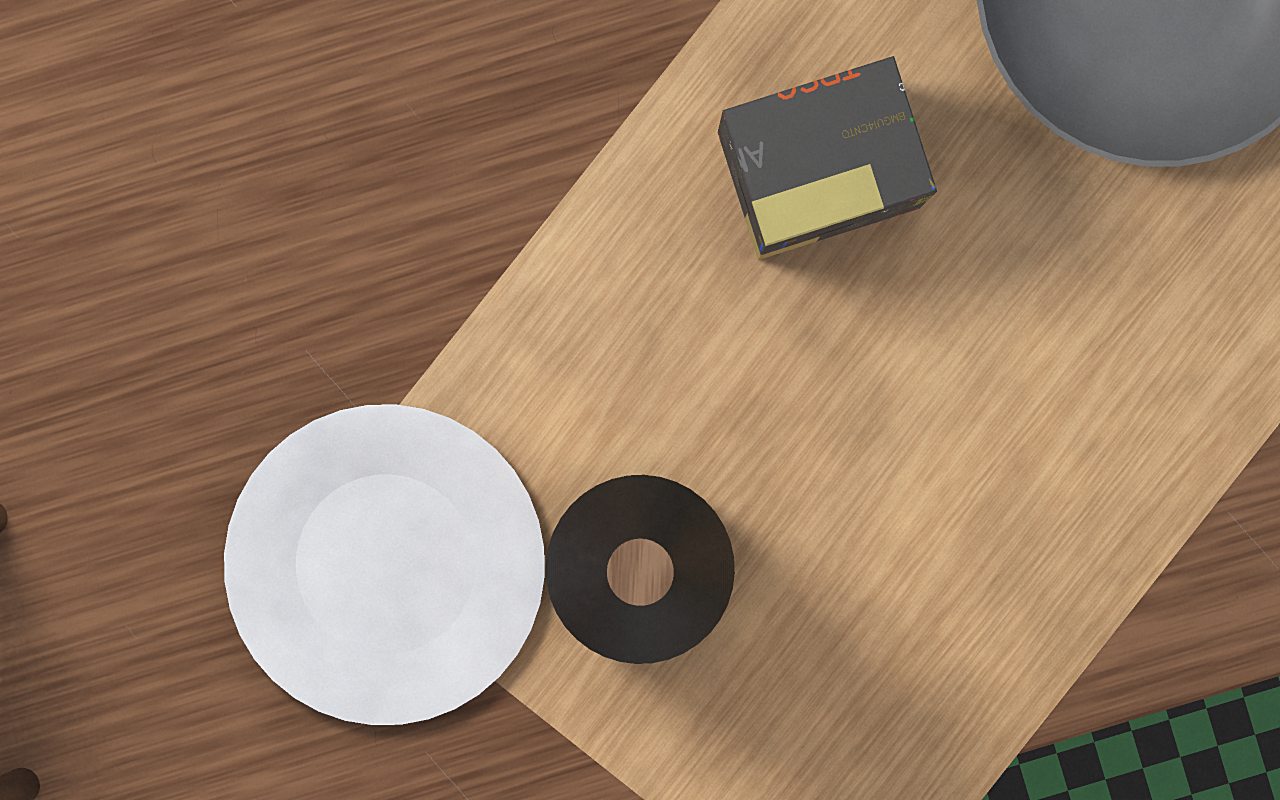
Point (735, 537) lies at a distance from the plate at (384, 564) of about 18 cm.
From where the picture was taken, the bottle at (640, 569) is about 230 cm away.
From the look of it, the plate at (384, 564) is 261 cm from the camera.
The straight-line distance between point (92, 585) and point (412, 635) is 17 cm.
The scene depth at the box at (826, 157) is 246 cm.
